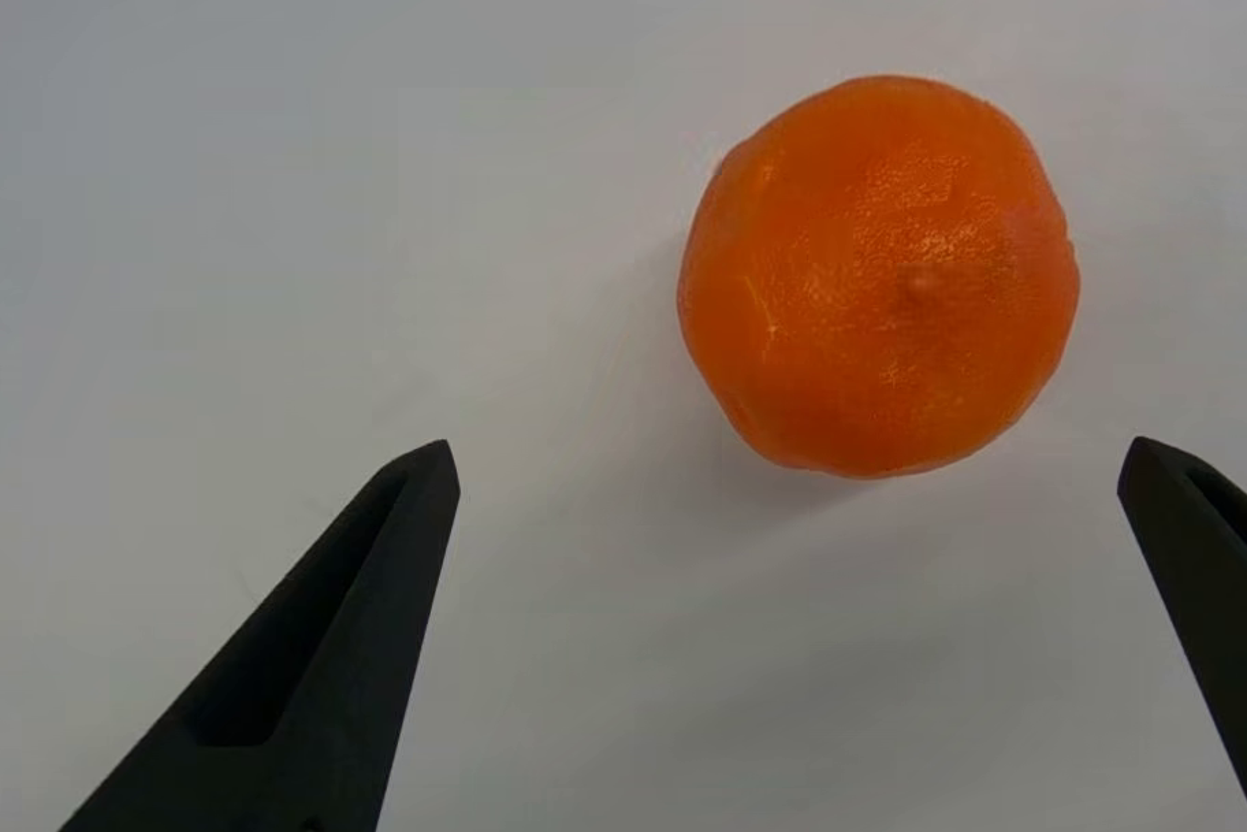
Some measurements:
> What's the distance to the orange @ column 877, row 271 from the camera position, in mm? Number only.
140
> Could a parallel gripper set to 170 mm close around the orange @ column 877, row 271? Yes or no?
Yes.
